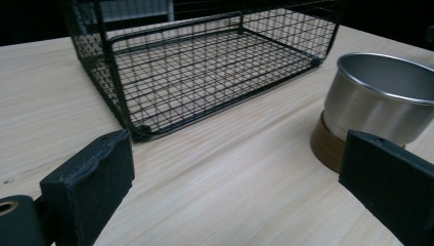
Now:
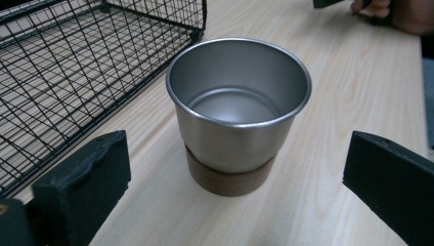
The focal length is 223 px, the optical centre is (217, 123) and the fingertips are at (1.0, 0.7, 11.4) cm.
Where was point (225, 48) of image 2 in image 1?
[375, 61]
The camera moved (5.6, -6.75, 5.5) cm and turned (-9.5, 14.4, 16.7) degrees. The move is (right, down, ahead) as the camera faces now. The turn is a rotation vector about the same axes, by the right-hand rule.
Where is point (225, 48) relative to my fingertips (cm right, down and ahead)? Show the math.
Match in image 1: (375, 61)
Lens distortion: small
Corrected for the turn = (375, 61) rotated by (9.5, -14.4, -16.7) degrees = (284, -4)
Parallax in x = 284 − 225 = 59 px
Pixels from centre = 284 − 217 = 67 px
Depth = (focal length × move right − pixels from centre × move ahead) / parallax = (223 × 5.6 − 67 × 5.5) / 59 = (1248.8 − 368.5) / 59 = 880.3 / 59 = 14.9 cm
Right of the camera = (x − centre x) × depth / focal length = (225 − 217) × 14.9 / 223 = 0.5 cm
Down from the camera = (y − centre y) × depth / focal length = (48 − 123) × 14.9 / 223 = -5.0 cm
Offset = (right, down, depth) − fingertips = (0.5, -5.0, 14.9) − (1.0, 0.7, 11.4) = (-0.5, -5.7, 3.5) cm
Between the fingers? no
